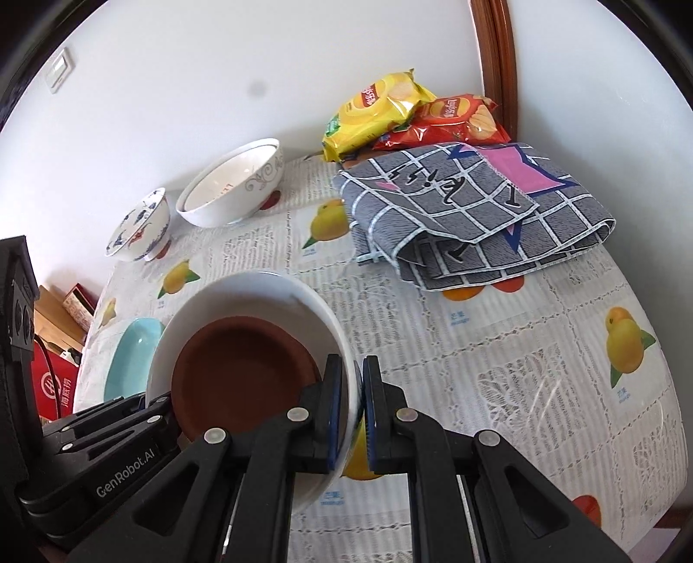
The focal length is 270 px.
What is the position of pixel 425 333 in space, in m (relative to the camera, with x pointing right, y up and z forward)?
(0.058, -0.030, 0.208)

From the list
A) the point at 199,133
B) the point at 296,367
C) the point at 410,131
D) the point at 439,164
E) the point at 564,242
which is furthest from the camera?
the point at 199,133

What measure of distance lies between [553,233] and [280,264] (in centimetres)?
28.6

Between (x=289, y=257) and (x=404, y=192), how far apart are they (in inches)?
5.72

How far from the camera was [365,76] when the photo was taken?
1.192 feet

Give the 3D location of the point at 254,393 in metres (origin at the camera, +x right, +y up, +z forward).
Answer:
(-0.049, -0.049, 0.122)

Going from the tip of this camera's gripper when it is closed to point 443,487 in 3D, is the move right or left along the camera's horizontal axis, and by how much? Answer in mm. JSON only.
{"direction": "right", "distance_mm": 20}

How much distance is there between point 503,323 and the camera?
192 mm

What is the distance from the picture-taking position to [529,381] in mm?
160

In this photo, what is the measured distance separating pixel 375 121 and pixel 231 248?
0.264m

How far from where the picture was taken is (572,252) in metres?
0.189

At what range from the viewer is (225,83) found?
322mm

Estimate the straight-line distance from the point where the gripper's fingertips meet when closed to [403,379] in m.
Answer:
0.078

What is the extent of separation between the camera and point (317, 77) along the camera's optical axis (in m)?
0.354

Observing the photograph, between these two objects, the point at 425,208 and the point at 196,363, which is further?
the point at 425,208

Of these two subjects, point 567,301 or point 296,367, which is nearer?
point 296,367

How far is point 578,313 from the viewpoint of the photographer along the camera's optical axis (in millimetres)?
173

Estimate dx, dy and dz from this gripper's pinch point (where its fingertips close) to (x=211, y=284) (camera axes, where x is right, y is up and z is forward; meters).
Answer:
(-0.078, 0.043, 0.003)

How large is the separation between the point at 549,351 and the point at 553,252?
8.8 centimetres

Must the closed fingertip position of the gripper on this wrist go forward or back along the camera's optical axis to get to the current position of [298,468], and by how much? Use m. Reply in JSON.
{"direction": "back", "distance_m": 0.065}

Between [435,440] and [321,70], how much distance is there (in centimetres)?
52.5

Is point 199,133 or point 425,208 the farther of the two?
point 199,133

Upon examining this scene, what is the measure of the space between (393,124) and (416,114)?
6.1cm

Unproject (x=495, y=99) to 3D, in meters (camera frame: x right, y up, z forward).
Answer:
(0.291, 0.397, 0.373)

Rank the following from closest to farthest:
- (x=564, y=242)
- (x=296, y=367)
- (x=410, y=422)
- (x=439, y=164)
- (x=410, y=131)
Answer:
1. (x=410, y=422)
2. (x=296, y=367)
3. (x=564, y=242)
4. (x=439, y=164)
5. (x=410, y=131)

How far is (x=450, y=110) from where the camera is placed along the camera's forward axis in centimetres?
29.9

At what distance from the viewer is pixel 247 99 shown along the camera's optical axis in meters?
0.360
